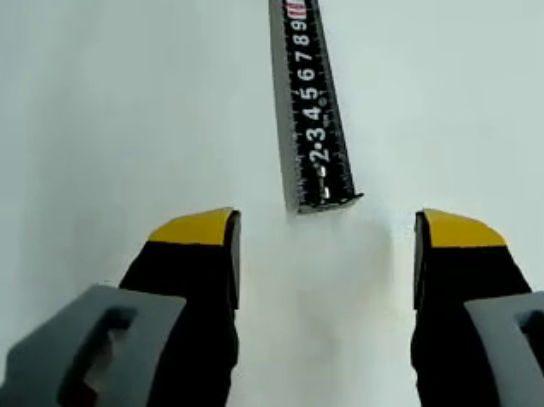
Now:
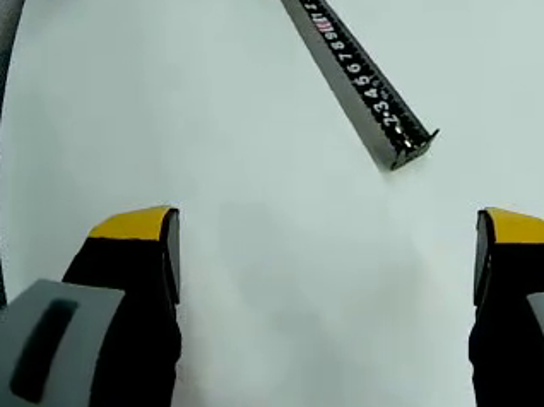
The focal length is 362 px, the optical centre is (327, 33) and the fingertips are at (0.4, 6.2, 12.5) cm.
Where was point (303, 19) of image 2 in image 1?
out of view
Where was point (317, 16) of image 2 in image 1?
out of view
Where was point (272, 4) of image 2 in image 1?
out of view
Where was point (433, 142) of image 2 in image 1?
[357, 201]
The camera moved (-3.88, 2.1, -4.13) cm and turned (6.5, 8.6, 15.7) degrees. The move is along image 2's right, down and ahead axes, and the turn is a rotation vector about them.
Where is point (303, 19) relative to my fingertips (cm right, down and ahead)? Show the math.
In image 1: out of view, so can't triangulate
Depth by eye ≈ 22.6 cm
Right of the camera = (x - centre x) * depth / focal length = (303 - 327) * 22.6 / 362 = -1.5 cm
Down from the camera = (y - centre y) * depth / focal length = (19 - 33) * 22.6 / 362 = -0.9 cm
Offset = (right, down, depth) - fingertips = (-1.5, -0.9, 22.6) - (0.4, 6.2, 12.5) = (-1.9, -7.1, 10.1) cm
Is that point where the fingertips would close? no
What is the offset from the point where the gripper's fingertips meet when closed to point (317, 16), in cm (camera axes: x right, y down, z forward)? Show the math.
In image 1: out of view, so can't triangulate
Depth by eye ≈ 22.6 cm
Right of the camera = (x - centre x) * depth / focal length = (317 - 327) * 22.6 / 362 = -0.6 cm
Down from the camera = (y - centre y) * depth / focal length = (16 - 33) * 22.6 / 362 = -1.1 cm
Offset = (right, down, depth) - fingertips = (-0.6, -1.1, 22.6) - (0.4, 6.2, 12.5) = (-1.0, -7.3, 10.1) cm
Is that point where the fingertips would close? no
